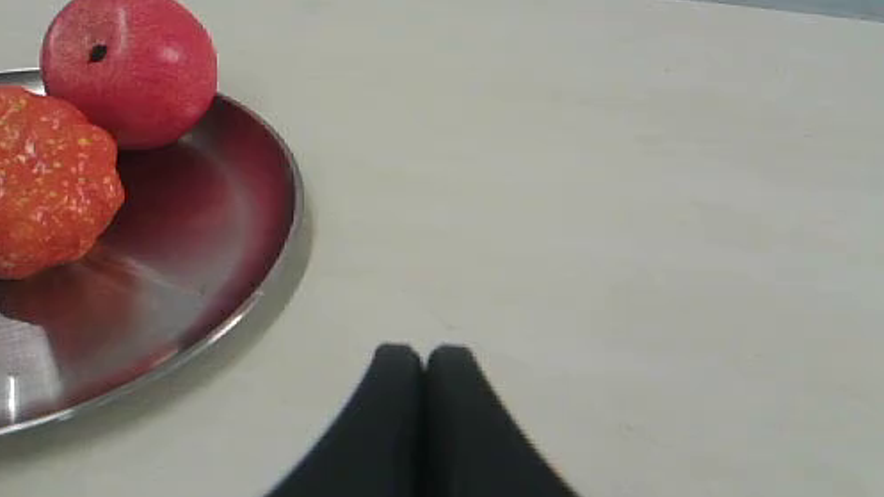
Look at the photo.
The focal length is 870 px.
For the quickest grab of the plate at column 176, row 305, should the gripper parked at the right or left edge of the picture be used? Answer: Left.
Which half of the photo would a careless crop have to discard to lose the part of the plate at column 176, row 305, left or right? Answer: Left.
